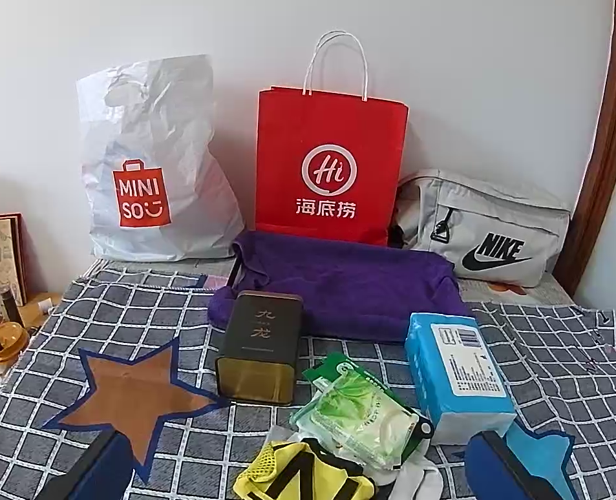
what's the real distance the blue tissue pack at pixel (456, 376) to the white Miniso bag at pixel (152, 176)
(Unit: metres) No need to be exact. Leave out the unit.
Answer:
0.46
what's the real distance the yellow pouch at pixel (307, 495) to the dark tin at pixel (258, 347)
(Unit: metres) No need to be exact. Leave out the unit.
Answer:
0.15
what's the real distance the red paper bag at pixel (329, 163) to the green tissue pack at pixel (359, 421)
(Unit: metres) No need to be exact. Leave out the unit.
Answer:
0.42
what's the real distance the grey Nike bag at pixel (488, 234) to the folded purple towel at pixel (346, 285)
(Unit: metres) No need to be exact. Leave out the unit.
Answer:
0.27
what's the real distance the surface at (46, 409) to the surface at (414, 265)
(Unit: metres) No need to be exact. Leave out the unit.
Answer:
0.57
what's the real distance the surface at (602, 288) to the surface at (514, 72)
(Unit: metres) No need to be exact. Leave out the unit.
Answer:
0.50
